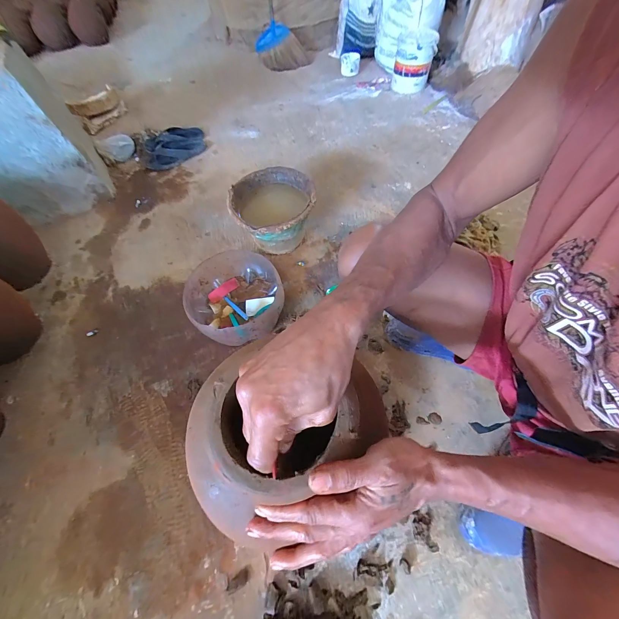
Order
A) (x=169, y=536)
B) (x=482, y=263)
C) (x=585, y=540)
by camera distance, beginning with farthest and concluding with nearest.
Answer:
(x=169, y=536) → (x=482, y=263) → (x=585, y=540)

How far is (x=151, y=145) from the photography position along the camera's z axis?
44.09 inches

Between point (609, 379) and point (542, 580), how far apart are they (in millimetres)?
223

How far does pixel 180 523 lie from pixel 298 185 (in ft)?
2.935

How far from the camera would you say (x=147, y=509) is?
55.0cm

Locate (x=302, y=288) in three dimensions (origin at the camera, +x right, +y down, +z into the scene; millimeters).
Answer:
(-21, -62, 779)

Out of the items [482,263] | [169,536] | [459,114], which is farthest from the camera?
[459,114]

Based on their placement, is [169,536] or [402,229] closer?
[402,229]

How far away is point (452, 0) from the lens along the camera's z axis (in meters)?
1.126

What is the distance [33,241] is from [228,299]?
0.676m

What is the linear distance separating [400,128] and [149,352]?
1.282 metres

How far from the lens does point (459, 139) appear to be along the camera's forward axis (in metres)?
1.087

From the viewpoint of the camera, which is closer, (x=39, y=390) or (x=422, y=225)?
(x=422, y=225)

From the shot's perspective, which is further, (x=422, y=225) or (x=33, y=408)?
(x=33, y=408)

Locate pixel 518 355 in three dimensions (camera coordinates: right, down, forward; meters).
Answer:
(0.293, 0.064, 0.373)

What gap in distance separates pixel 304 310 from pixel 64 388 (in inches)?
25.15

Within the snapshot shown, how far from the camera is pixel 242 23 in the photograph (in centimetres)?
152.8

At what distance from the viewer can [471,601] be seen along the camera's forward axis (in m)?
0.465

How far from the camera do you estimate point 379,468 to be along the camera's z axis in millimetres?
217

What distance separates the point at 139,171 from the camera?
1140 mm

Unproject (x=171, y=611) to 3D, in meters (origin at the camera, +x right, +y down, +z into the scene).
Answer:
(-0.244, 0.533, 0.470)

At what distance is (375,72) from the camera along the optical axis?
1.328 meters

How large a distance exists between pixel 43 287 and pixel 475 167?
1.160 metres
